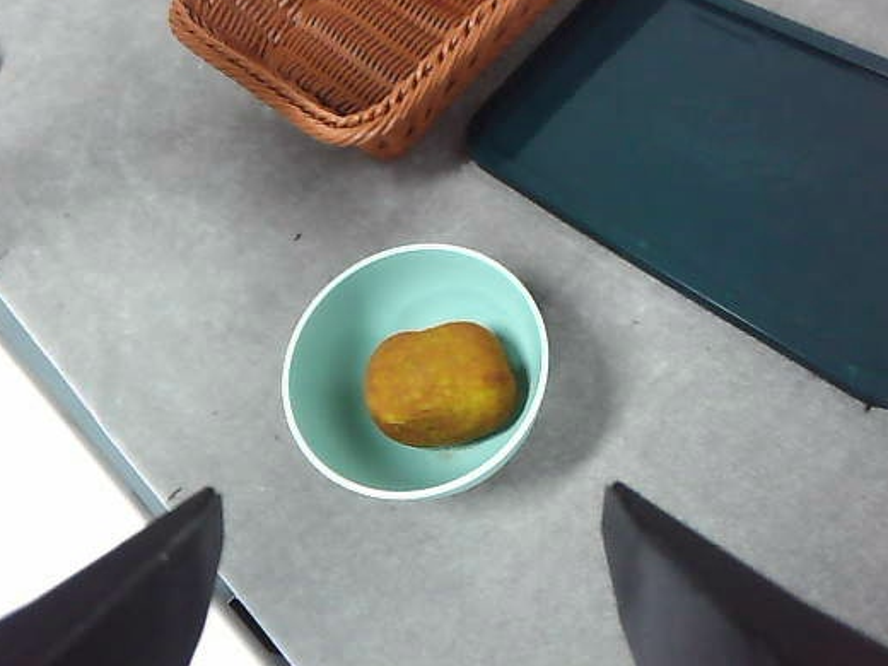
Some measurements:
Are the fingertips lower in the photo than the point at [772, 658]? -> no
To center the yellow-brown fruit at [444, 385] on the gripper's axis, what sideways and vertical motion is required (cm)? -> right by 1.4 / down by 7.6
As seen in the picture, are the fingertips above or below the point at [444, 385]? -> below
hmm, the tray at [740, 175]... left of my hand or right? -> right
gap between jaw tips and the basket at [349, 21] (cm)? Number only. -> 44.4
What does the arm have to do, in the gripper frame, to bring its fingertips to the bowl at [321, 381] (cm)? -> left by 4.3 / down by 8.7 / forward by 23.0
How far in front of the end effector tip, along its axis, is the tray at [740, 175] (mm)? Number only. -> 285
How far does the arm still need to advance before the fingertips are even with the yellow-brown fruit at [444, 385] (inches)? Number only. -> 8.0
